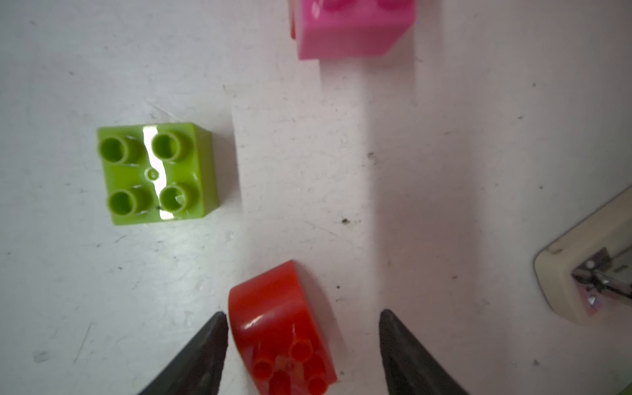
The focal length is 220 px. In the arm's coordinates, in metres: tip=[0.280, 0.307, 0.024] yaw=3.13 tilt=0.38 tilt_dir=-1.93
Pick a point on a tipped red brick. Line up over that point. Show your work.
Tipped red brick: at (280, 318)
Where the gripper would land: (307, 323)
Error right in the image ≈ -0.012 m
Error up in the image ≈ 0.007 m
Image right, in the arm's axes = (cos(yaw), sin(yaw)) = (cos(3.13), sin(3.13)) = (-1.000, 0.012)
Image up, in the arm's axes = (-sin(yaw), cos(yaw)) = (-0.012, -1.000)
Move = error right × image right + error up × image up = -0.012 × (-1.000, 0.012) + 0.007 × (-0.012, -1.000) = (0.012, -0.007) m
Target = tip + move = (0.280, 0.307) + (0.012, -0.007) = (0.292, 0.300) m
Distance to move = √(0.012² + (-0.007)²) = 0.014 m
Lined up before the move (within 0.02 m)? 0.014 < 0.02, so yes
